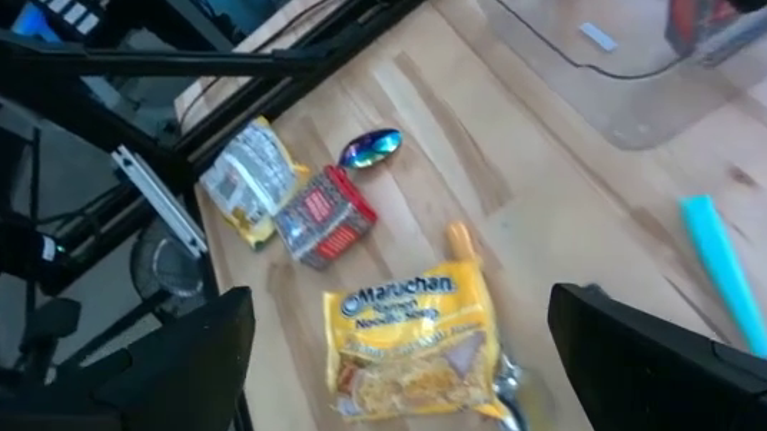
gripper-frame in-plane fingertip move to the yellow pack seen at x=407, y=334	right: 0.018 metres / down: 0.143 metres
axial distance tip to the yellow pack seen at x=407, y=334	0.213 metres
